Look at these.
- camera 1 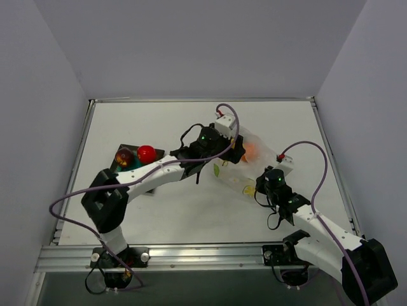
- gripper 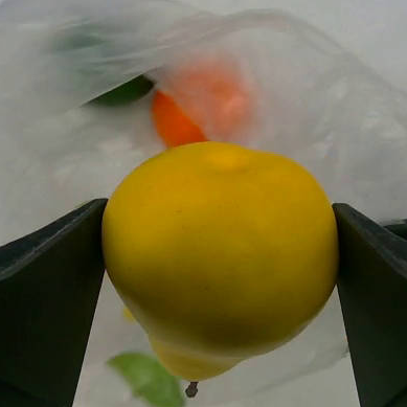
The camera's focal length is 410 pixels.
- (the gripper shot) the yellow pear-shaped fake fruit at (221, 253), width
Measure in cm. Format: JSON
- {"result_cm": 7.0}
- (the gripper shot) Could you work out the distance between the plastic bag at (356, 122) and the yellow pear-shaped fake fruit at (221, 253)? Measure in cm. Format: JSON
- {"result_cm": 32.5}
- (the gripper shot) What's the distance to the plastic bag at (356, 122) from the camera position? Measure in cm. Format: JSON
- {"result_cm": 39.9}
